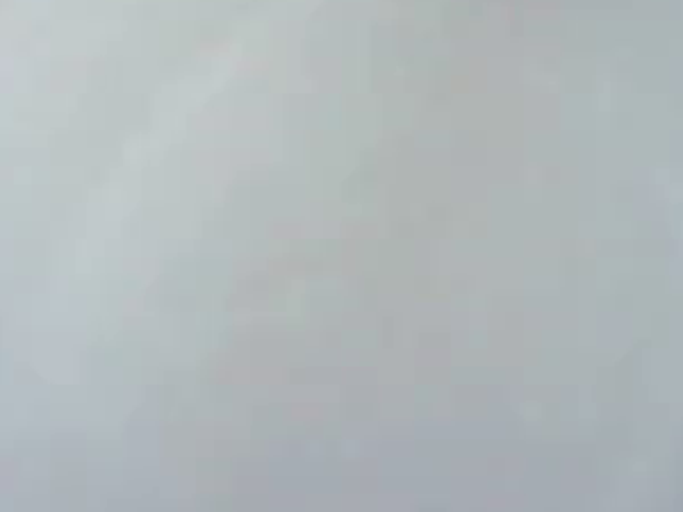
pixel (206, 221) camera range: 220 mm
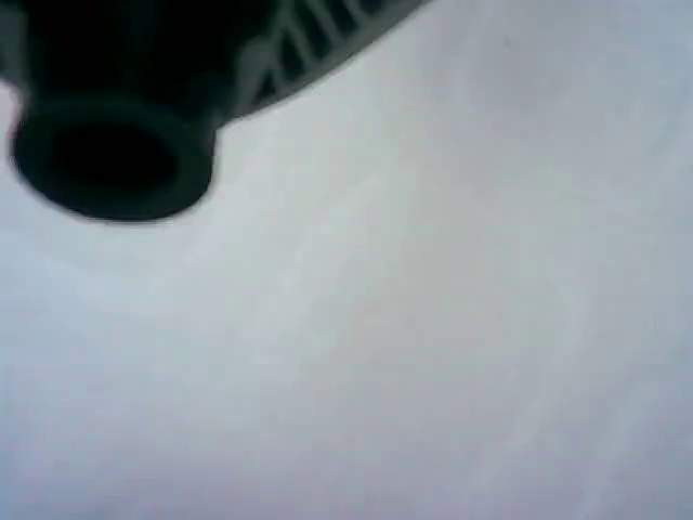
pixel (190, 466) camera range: 243 mm
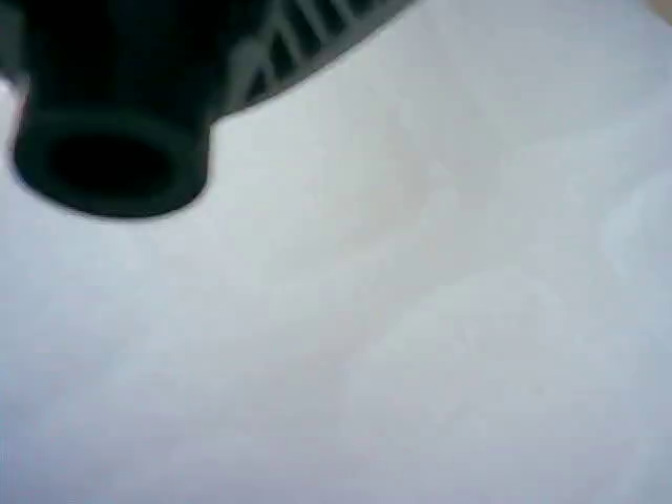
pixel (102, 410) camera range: 246 mm
